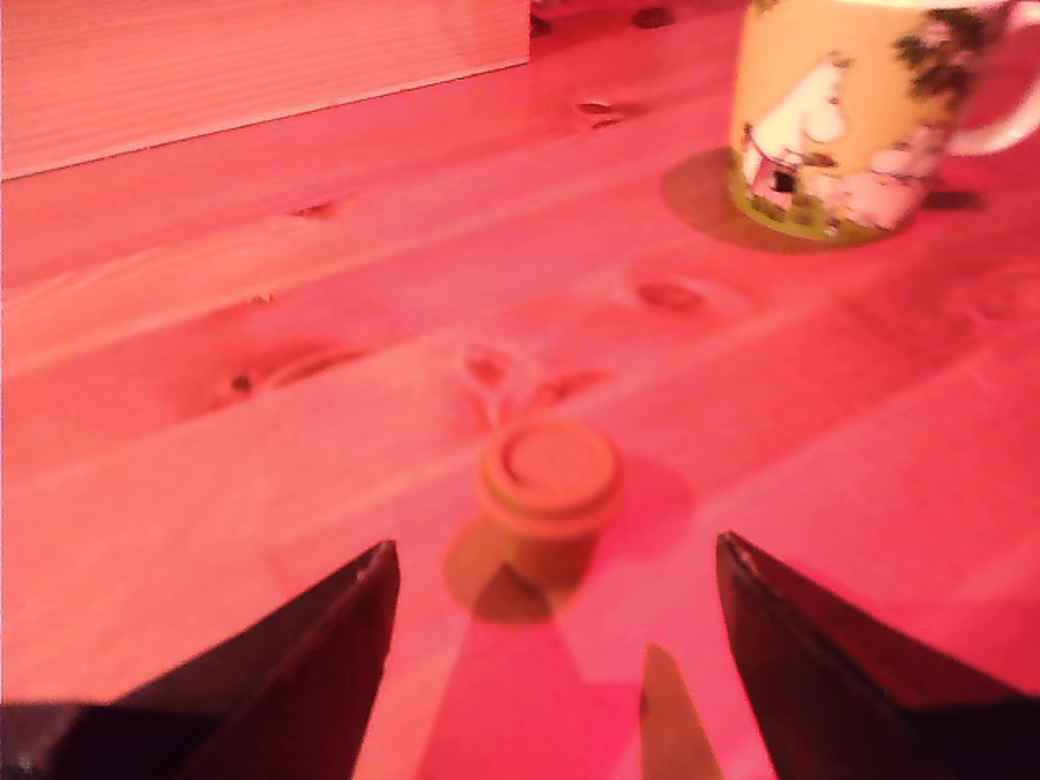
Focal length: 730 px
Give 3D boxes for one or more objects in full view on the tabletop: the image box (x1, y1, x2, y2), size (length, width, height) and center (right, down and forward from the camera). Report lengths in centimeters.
- small orange cup: [476, 418, 622, 588], [2.7, 2.6, 3.2], [0.6, 2.7, 15.5] cm

